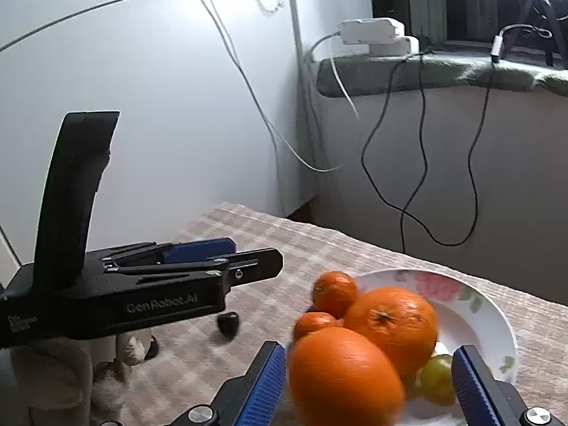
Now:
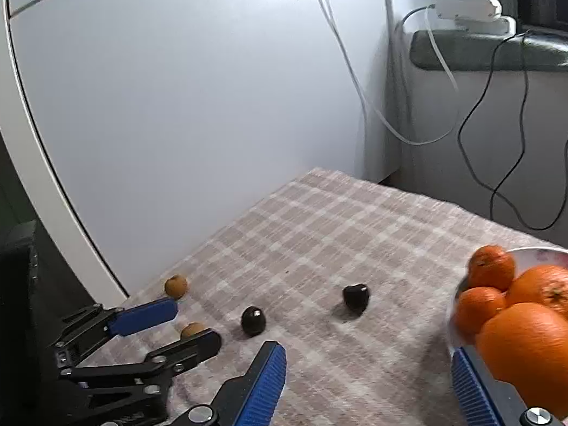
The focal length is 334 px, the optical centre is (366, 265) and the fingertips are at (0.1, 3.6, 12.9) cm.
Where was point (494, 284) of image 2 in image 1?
[330, 309]
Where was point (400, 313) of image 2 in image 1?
[264, 337]
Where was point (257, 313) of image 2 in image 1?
[152, 339]
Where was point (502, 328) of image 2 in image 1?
[300, 352]
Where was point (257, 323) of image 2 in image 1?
[152, 348]
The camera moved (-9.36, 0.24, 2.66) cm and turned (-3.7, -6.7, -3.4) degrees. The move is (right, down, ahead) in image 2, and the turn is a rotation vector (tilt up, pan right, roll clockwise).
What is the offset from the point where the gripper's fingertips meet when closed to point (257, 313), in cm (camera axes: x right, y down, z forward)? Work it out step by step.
In image 1: (152, 339)
Lens distortion: too large to triangulate
Depth by eye: about 28.6 cm
Right of the camera: about -9.7 cm
Down from the camera: about 4.3 cm
From the fingertips = (right, down, depth) - fingertips = (-9.7, 4.3, 28.6) - (0.1, 3.6, 12.9) = (-9.8, 0.7, 15.7) cm
Between the fingers? no
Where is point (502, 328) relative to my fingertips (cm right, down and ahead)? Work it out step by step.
In image 1: (300, 352)
Lens distortion: too large to triangulate
Depth by eye: about 16.9 cm
Right of the camera: about 7.5 cm
Down from the camera: about 3.4 cm
From the fingertips = (right, down, depth) - fingertips = (7.5, 3.4, 16.9) - (0.1, 3.6, 12.9) = (7.4, -0.2, 4.0) cm
Between the fingers? no
